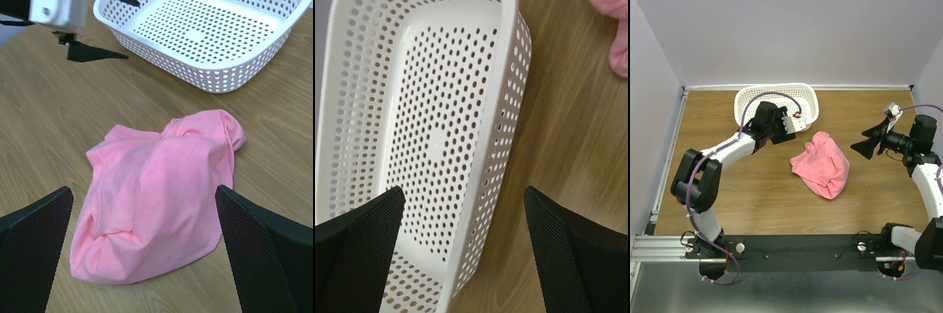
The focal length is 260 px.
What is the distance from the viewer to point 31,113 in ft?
1.73

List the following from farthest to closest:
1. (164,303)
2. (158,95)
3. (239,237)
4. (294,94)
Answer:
(158,95) > (294,94) > (164,303) > (239,237)

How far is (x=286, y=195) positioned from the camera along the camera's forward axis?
329mm

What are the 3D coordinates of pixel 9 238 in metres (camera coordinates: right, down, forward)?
(-0.050, 0.028, 0.085)

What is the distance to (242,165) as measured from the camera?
0.36 metres

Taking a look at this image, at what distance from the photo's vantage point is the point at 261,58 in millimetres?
372

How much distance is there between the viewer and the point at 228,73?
35.9 centimetres

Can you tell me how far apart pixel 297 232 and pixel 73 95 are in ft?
1.67

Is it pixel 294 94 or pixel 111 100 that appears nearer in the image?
pixel 294 94

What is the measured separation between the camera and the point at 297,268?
6.6 centimetres

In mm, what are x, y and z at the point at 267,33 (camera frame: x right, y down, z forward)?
(198, -218, 459)

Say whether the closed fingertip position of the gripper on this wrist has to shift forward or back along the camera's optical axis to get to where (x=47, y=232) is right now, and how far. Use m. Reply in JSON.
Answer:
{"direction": "back", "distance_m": 0.034}

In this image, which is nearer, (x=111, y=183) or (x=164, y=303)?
(x=164, y=303)

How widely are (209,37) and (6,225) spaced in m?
0.50

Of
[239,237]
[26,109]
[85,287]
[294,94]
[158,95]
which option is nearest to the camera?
[239,237]

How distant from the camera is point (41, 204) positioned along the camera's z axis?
0.11 metres

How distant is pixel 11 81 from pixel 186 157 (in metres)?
0.51

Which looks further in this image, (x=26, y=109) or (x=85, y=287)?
(x=26, y=109)

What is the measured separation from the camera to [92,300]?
332mm

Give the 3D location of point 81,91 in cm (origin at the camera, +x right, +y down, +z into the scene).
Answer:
(-15.0, -13.1, 51.7)

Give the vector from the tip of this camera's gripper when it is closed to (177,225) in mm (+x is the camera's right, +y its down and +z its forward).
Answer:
(32, 59, 145)

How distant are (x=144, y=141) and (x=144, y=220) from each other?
0.474 ft

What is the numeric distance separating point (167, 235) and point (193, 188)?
6.0 centimetres

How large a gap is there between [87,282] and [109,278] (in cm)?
6.1

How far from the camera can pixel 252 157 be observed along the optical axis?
1.194ft

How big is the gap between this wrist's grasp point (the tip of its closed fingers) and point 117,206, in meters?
0.17

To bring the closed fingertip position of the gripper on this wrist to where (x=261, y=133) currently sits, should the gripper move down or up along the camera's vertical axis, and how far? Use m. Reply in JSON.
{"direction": "up", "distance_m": 0.054}
